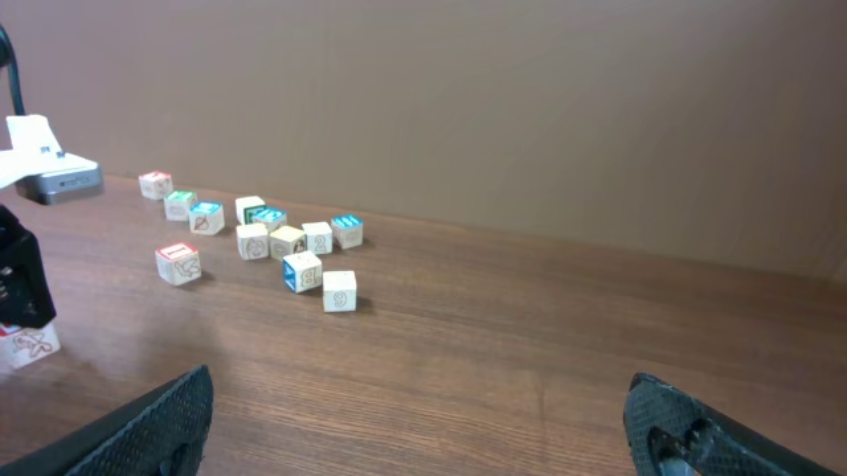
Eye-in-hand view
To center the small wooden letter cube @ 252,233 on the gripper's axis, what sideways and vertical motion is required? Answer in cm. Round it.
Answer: Left: 19cm, down: 13cm.
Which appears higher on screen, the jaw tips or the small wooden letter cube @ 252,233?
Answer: The small wooden letter cube @ 252,233.
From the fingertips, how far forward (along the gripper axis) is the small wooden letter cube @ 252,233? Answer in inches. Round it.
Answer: About 14in.
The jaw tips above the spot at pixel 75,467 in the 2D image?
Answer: Yes.
